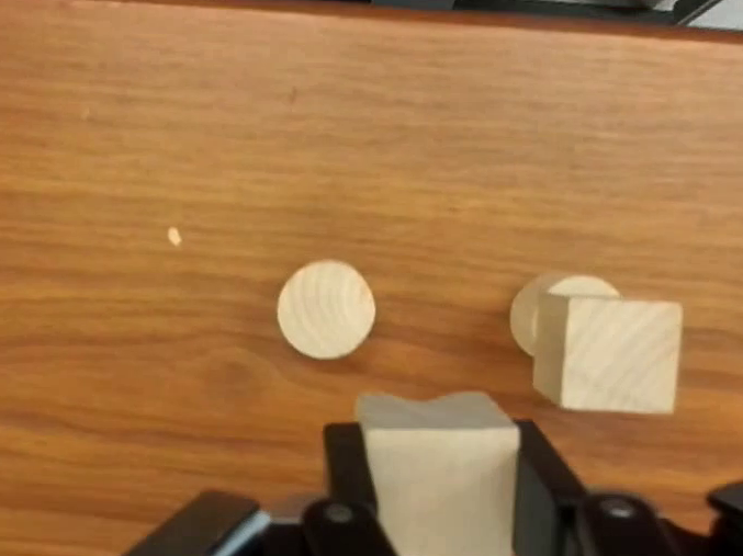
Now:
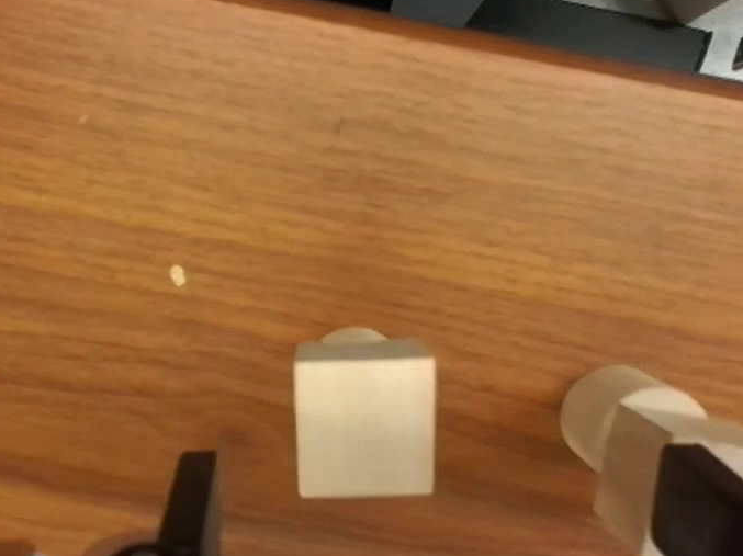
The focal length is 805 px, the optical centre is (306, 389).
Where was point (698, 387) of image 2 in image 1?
[623, 284]
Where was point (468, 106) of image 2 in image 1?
[397, 68]
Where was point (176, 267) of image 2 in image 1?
[172, 229]
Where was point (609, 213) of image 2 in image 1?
[527, 143]
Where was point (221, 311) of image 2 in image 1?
[213, 263]
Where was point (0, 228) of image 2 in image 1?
[25, 213]
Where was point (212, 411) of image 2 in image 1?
[214, 349]
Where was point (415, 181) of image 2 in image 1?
[361, 135]
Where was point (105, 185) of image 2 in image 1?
[108, 168]
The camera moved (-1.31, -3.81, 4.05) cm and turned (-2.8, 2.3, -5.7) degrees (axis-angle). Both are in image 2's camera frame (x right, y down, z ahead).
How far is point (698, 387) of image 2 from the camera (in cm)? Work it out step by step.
Same point in image 1: (623, 284)
Lens distortion: small
Corrected for the turn = (623, 284) rotated by (2.8, -2.3, 5.7) degrees = (599, 276)
Parallax in y = 276 − 387 = -111 px
Pixels from centre = 276 − 389 = -113 px
Depth = (focal length × move down − pixels from centre × move ahead) ÷ parallax = (805 × (-3.81) − (-113) × 4.05) ÷ (-111) = (-3067.05 − (-457.65)) ÷ (-111) = -2609.4 ÷ (-111) = 23.5 cm
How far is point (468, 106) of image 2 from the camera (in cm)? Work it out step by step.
Same point in image 1: (397, 68)
Lens distortion: small
Corrected for the turn = (397, 68) rotated by (2.8, -2.3, 5.7) degrees = (400, 32)
Parallax in y = 32 − 106 = -74 px
Pixels from centre = 32 − 389 = -357 px
Depth = (focal length × move down − pixels from centre × move ahead) ÷ parallax = (805 × (-3.81) − (-357) × 4.05) ÷ (-74) = (-3067.05 − (-1445.85)) ÷ (-74) = -1621.2 ÷ (-74) = 21.9 cm
